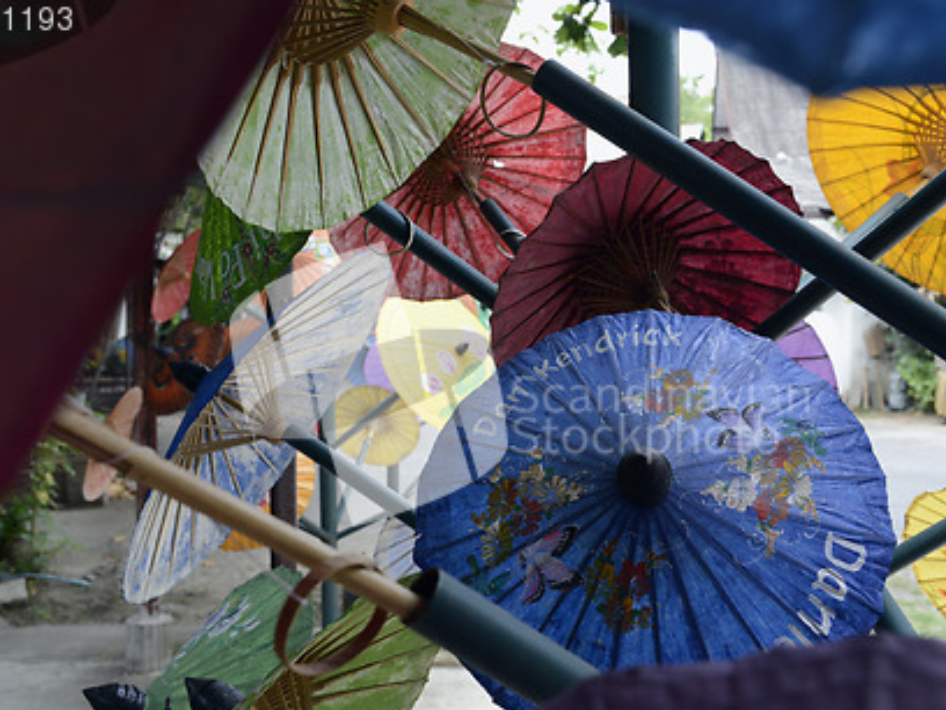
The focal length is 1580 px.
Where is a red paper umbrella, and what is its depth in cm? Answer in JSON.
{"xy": [641, 254], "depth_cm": 318.1}
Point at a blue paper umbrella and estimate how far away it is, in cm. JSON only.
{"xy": [661, 497], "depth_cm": 259.2}
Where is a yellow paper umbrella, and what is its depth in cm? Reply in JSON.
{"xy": [903, 163], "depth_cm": 352.0}
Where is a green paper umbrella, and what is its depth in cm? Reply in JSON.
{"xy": [328, 704], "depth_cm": 296.4}
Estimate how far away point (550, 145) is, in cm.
399.6
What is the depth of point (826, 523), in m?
2.55
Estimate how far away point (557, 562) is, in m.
2.57
